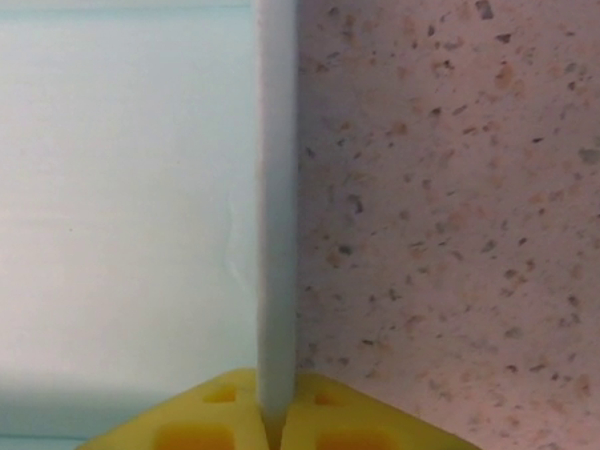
The camera sees the surface at column 507, row 300 at a depth of 12.1 cm.
In this image, the depth of the surface at column 470, row 15 is roughly 11.7 cm.
From the lens, the surface at column 470, row 362 is about 12.2 cm away.
From the lens, the surface at column 164, row 100 is about 12.0 cm away.
